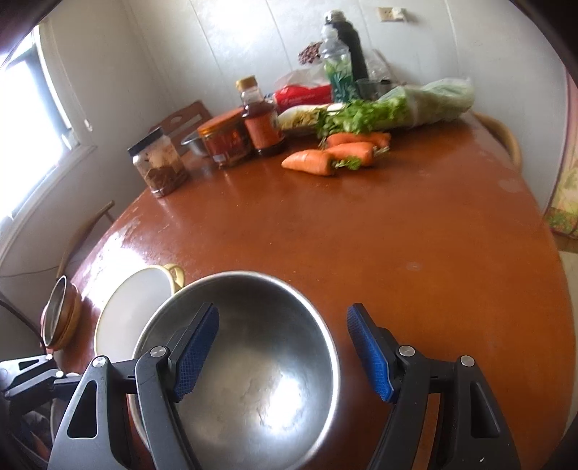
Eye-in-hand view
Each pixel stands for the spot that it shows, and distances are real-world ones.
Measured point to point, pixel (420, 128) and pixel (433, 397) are 423 mm apart.
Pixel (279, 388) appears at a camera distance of 122 mm.
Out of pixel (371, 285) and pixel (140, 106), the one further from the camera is pixel (140, 106).
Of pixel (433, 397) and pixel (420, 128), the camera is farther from pixel (420, 128).
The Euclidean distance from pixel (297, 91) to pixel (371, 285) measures 547 mm.
